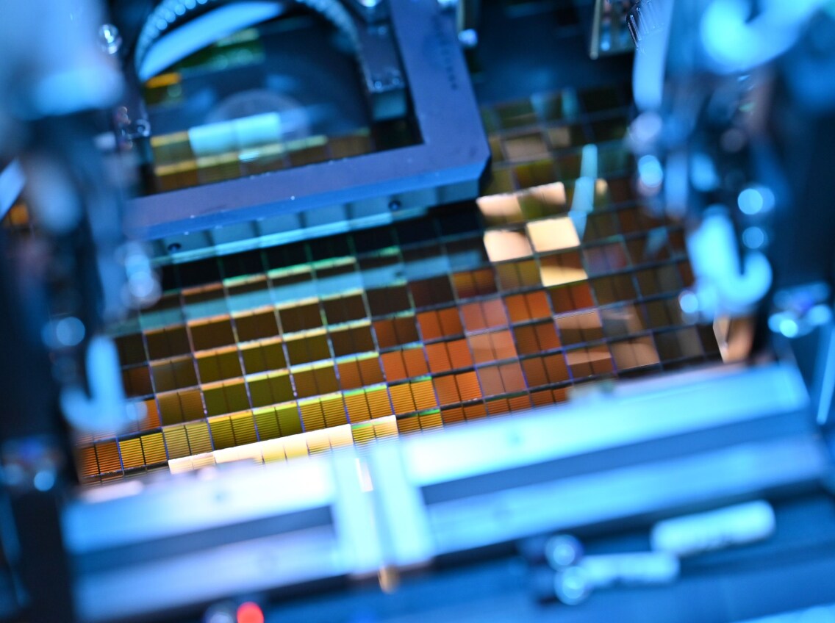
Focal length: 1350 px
[request] ok so the white plastic component near (x=714, y=529) and the point at (x=236, y=139), which one is further away from the camera in this shot
Use a full sentence.
[reply] For the white plastic component near (x=714, y=529) versus the point at (x=236, y=139), the deeper object is the point at (x=236, y=139).
[request] how far is the point at (x=236, y=139) from the white plastic component near (x=714, y=529) in real life
Measure in m. Use a full sentence.
[reply] Measured in 3D, the distance from the white plastic component near (x=714, y=529) to the point at (x=236, y=139) is 0.147 metres.
[request] Where along the depth axis is the point at (x=668, y=270), counting from the camera, in m? Use a full sentence.
[reply] Measured from the camera, the point at (x=668, y=270) is 0.317 metres away.
[request] Distance of the point at (x=230, y=206) from the lens, in m? Use a full sentence.
[reply] In camera coordinates, the point at (x=230, y=206) has a depth of 0.298 metres.
[request] i need the depth for the point at (x=736, y=348)
Measure in m. Use a full sentence.
[reply] Looking through the camera, the point at (x=736, y=348) is about 0.303 metres away.
[request] Estimate, in the real 3D scene, the distance from the point at (x=230, y=206) to the point at (x=668, y=270). Measure in m. Reply in plain English.
[reply] Straight-line distance, the point at (x=230, y=206) to the point at (x=668, y=270): 0.103 metres.
